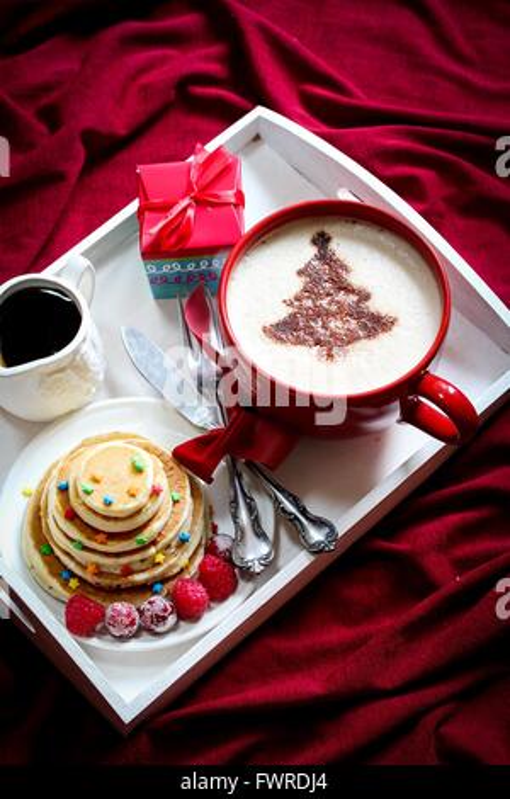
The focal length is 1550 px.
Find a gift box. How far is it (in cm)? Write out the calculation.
Location: (189, 220)
Opposite edges: (165, 298), (206, 150)
Span in the image = √((206 - 165)² + (298 - 150)²) = 154 px
Actual span ≈ 9.9 cm
Depth = focal length · actual span / span in the image = 1550 · 9.9 / 154 = 99.6 cm
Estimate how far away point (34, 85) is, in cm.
118.0
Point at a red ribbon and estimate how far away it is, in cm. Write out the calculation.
Location: (237, 444)
Opposite edges: (174, 456), (298, 434)
Span in the image = √((298 - 174)² + (456 - 434)²) = 126 px
Actual span ≈ 7.7 cm
Depth = focal length · actual span / span in the image = 1550 · 7.7 / 126 = 94.7 cm
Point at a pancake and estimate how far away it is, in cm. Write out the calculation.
Location: (114, 585)
Opposite edges: (22, 549), (203, 549)
Span in the image = 203 - 22 = 181 px
Actual span ≈ 10.9 cm
Depth = focal length · actual span / span in the image = 1550 · 10.9 / 181 = 93.3 cm
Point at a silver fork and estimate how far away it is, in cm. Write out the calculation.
Location: (242, 495)
Opposite edges: (181, 298), (259, 573)
Span in the image = √((259 - 181)² + (573 - 298)²) = 286 px
Actual span ≈ 17.5 cm
Depth = focal length · actual span / span in the image = 1550 · 17.5 / 286 = 94.8 cm
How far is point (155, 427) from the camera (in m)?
0.983
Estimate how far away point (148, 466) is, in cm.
92.9
